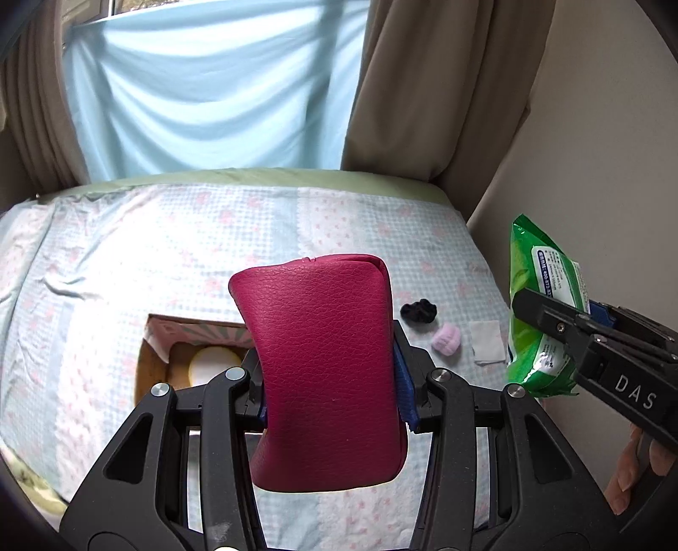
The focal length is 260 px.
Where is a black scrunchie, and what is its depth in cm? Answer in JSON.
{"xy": [420, 312], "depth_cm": 51.8}
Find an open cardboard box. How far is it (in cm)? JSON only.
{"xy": [165, 343], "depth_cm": 38.9}
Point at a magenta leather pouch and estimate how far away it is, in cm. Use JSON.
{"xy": [326, 365], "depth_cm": 8.1}
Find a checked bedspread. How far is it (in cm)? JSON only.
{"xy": [170, 254], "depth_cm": 54.3}
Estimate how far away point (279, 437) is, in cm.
7.0
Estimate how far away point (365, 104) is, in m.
0.686
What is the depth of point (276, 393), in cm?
7.4
